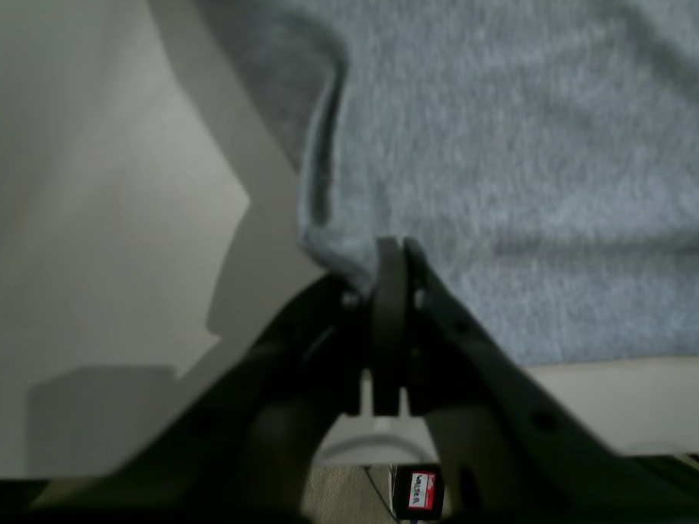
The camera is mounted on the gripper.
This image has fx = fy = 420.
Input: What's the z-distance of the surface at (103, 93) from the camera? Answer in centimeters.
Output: roughly 15.4 cm
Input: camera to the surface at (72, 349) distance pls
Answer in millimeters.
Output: roughly 156 mm
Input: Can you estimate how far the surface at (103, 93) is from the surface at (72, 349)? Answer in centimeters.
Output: roughly 9.3 cm
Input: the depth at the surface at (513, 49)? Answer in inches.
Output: roughly 6.4 in
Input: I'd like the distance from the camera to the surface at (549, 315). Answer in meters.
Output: roughly 0.171 m
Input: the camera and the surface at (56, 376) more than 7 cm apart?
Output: yep
